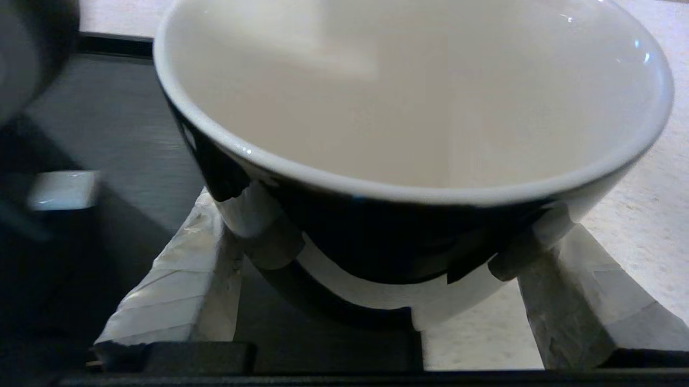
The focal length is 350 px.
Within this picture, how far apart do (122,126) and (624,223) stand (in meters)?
0.277

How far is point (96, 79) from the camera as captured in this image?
0.663 ft

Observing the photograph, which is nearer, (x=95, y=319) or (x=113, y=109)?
(x=95, y=319)

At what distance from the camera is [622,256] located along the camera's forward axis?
0.571ft

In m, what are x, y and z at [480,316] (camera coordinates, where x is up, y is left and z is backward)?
(-0.054, -0.059, -0.151)

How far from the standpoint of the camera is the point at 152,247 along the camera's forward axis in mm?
156

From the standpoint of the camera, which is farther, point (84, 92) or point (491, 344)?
point (84, 92)

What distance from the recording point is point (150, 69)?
0.689ft

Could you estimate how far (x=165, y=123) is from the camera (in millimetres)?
192

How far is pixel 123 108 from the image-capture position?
193mm

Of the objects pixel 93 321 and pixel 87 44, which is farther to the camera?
pixel 87 44

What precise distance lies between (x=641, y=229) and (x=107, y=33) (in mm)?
343

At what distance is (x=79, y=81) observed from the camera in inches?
7.89

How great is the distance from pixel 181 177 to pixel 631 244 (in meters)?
0.233

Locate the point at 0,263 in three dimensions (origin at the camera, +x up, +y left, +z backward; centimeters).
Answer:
(-2.7, 13.7, -13.6)

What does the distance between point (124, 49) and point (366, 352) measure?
0.225 meters

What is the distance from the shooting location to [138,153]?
0.183m

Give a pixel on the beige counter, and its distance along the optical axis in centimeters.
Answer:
(634, 226), 18.4 centimeters

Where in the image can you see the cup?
(414, 107)
